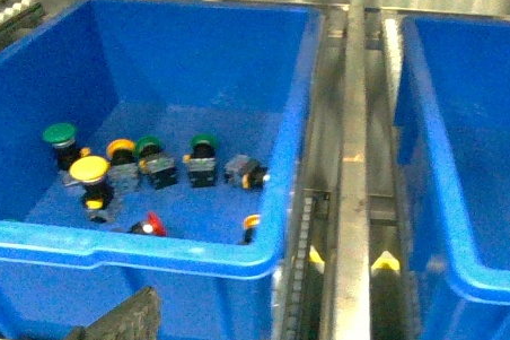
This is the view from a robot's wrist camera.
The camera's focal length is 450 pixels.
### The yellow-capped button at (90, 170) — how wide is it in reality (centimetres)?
Maybe 4.6cm.

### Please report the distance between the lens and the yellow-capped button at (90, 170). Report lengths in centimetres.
It's roughly 51.7cm from the lens.

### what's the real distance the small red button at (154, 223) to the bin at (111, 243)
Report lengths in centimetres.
I'd say 21.9cm.

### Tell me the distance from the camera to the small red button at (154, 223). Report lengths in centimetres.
Around 51.2cm.

